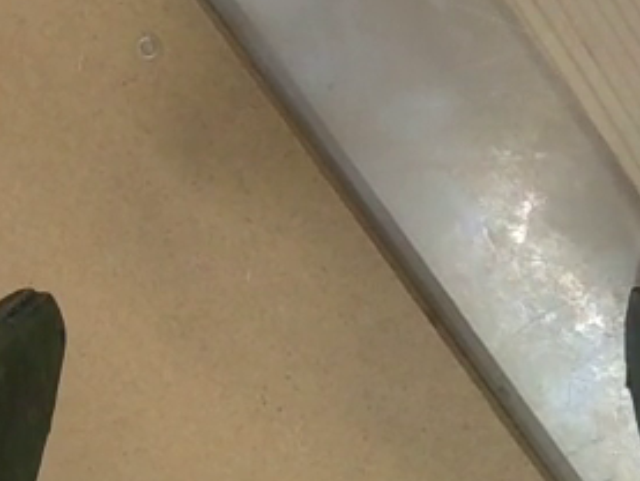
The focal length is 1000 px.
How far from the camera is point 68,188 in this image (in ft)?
0.621

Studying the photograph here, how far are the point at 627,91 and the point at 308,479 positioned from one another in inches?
4.03

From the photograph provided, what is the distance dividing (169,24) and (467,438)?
0.282 feet

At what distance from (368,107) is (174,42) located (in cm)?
3.5

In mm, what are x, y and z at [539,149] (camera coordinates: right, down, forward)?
(33, -14, 147)

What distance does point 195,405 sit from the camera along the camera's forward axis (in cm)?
19.7

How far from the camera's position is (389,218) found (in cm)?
16.3

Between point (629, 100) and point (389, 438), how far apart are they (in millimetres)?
82

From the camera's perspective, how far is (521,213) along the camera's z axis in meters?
0.152

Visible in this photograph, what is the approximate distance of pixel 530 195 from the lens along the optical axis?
0.150 m

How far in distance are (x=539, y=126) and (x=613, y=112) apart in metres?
0.023

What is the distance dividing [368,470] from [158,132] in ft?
0.235

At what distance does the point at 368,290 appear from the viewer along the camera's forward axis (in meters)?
0.169

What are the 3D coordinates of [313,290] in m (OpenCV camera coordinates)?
(-0.001, 0.008, 0.174)

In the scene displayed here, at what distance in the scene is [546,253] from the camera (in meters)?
0.153

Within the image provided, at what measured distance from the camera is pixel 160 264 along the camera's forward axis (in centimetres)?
18.6

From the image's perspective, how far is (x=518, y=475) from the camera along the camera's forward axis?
170mm

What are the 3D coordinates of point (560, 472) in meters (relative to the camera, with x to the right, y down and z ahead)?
(0.040, 0.038, 0.168)
